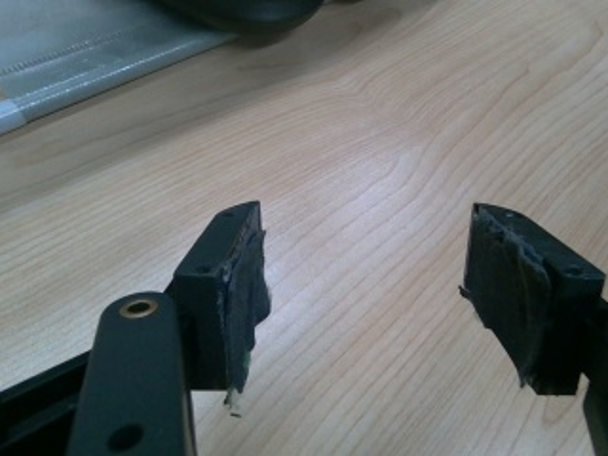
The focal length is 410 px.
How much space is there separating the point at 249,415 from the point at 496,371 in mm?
106

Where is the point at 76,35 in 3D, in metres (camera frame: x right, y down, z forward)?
(-0.112, -0.095, 0.208)

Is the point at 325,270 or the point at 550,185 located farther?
the point at 550,185

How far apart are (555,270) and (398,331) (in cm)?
11.0

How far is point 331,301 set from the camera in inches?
6.82

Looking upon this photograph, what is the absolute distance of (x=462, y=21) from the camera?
30.5 cm

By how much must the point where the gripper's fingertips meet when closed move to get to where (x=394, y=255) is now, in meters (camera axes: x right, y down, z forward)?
(0.027, 0.011, 0.080)

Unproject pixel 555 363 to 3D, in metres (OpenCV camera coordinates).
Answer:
(0.047, 0.025, 0.073)

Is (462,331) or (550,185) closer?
(462,331)

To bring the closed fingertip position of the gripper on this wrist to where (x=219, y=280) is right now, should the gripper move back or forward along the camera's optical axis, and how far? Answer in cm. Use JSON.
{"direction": "back", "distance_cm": 3.9}

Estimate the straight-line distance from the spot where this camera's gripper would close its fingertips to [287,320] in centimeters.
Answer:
6.8

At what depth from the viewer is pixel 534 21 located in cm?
33.0

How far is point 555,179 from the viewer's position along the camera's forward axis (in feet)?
0.790

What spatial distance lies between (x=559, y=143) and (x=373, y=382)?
0.207 metres

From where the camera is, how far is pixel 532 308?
0.074m

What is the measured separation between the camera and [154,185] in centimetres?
18.3

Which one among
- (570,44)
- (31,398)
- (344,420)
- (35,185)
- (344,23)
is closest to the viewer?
(31,398)

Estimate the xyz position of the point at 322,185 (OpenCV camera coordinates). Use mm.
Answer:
(9, -21, 202)

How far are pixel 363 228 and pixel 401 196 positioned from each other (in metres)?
0.031

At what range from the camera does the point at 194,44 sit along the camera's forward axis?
22.1cm

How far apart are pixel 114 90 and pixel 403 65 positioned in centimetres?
17.1

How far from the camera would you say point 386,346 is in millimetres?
168

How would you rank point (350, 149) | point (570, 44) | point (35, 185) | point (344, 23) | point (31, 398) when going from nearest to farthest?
point (31, 398)
point (35, 185)
point (350, 149)
point (344, 23)
point (570, 44)

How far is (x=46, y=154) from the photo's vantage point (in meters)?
0.179

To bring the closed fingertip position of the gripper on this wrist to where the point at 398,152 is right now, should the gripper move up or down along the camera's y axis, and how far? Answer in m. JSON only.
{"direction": "up", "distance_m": 0.043}

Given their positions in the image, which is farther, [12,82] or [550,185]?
[550,185]

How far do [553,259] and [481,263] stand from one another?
0.021 m
